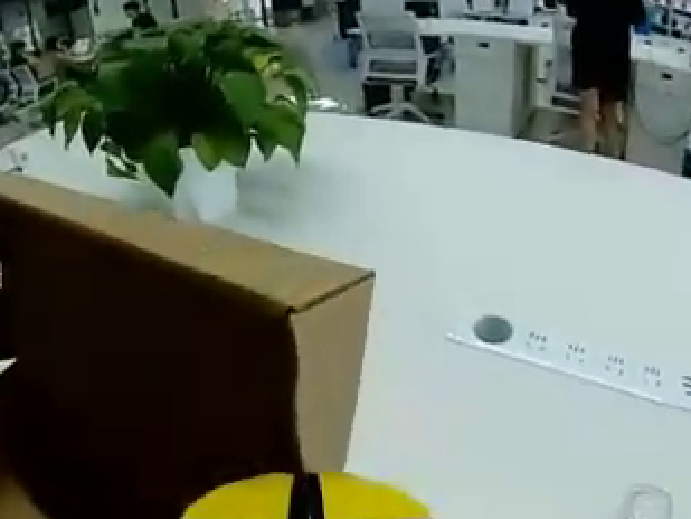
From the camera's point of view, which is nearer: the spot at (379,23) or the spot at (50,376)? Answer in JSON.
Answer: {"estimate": "spot at (50,376)"}
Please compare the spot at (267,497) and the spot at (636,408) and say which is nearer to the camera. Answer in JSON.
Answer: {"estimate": "spot at (267,497)"}
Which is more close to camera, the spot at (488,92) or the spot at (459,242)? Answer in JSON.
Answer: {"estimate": "spot at (459,242)"}
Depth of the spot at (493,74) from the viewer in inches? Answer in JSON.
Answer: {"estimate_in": 108.4}
